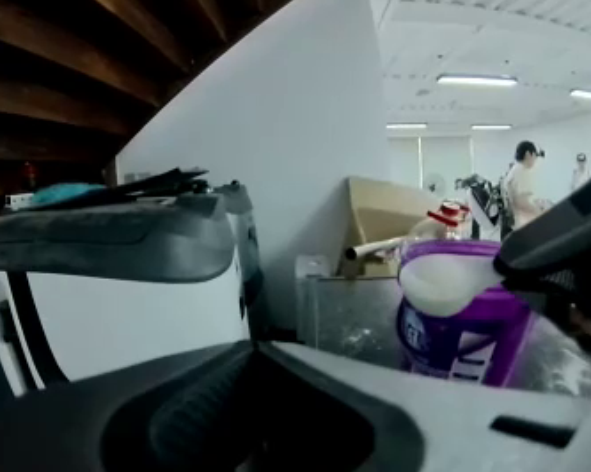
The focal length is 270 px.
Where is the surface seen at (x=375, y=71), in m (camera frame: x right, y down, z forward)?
(0.496, -0.946, 1.395)

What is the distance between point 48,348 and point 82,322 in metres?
0.076

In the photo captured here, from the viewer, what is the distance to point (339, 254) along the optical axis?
1615 mm

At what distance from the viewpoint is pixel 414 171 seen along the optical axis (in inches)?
211.56

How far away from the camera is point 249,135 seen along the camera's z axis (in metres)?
1.431

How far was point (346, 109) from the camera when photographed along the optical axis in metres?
1.433

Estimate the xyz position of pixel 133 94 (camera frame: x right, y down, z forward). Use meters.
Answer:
(-0.806, -0.715, 1.088)

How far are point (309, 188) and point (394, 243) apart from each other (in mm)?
658

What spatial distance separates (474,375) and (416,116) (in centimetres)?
510.8

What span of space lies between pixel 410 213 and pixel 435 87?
3.308m

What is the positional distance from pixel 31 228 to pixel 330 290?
58.7cm

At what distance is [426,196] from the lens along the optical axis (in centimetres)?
150.2

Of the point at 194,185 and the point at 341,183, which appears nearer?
the point at 194,185

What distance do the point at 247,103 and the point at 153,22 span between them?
26.03 inches

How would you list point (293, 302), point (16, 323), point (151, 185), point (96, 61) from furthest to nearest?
point (293, 302)
point (96, 61)
point (151, 185)
point (16, 323)

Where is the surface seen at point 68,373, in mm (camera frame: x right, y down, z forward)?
(-309, 206, 278)

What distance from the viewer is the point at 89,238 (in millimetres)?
295

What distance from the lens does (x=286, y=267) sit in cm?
161.5

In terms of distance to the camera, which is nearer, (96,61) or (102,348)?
(102,348)

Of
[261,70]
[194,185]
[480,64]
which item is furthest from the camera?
[480,64]

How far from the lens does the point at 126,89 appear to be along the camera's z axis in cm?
102.0

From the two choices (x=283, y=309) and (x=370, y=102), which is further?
(x=283, y=309)

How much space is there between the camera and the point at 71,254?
0.899ft
